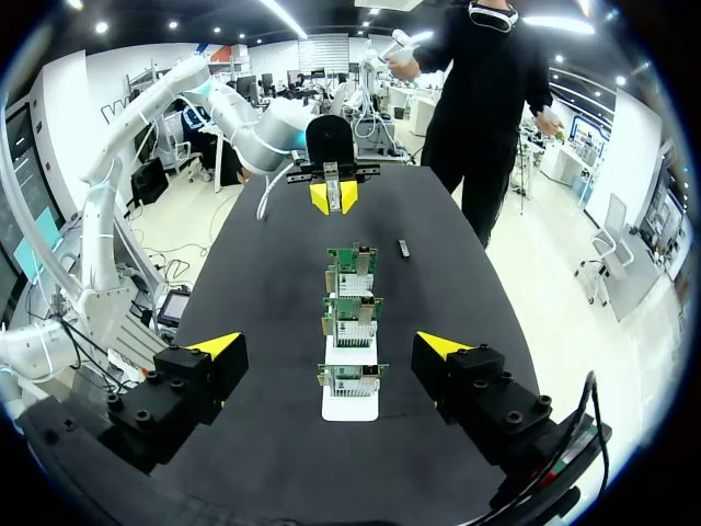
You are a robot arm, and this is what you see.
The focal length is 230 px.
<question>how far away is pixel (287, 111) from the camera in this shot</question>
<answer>0.400m.</answer>
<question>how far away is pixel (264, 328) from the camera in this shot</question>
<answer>0.378m.</answer>
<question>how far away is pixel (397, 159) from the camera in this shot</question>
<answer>2.491m.</answer>
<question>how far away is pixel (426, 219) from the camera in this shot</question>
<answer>0.569m.</answer>
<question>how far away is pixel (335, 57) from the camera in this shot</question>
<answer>3.725m.</answer>
